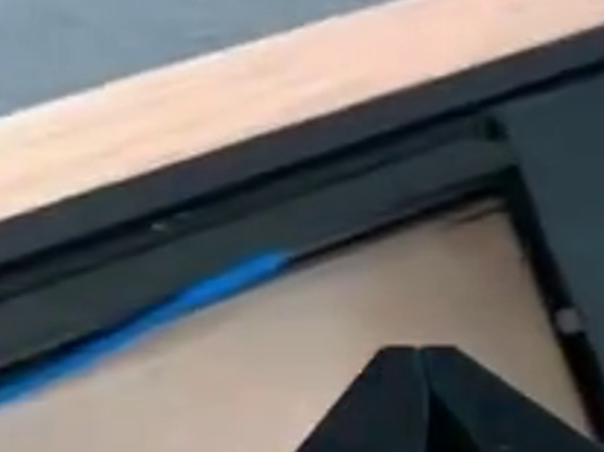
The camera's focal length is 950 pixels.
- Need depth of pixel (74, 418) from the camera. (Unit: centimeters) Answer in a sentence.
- Seen from the camera, pixel (74, 418) lies at a depth of 15.1 cm.
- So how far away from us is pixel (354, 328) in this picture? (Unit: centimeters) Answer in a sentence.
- The distance from the camera to pixel (354, 328) is 16.3 cm.
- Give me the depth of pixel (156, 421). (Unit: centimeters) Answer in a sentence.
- Looking through the camera, pixel (156, 421) is about 15.3 cm away.
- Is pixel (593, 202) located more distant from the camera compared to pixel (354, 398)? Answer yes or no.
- Yes.
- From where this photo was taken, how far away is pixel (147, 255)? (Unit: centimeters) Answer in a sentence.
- The estimated depth of pixel (147, 255) from the camera is 15.5 cm.
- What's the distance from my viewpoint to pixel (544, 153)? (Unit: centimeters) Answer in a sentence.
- The distance between the camera and pixel (544, 153) comes out to 16.9 cm.
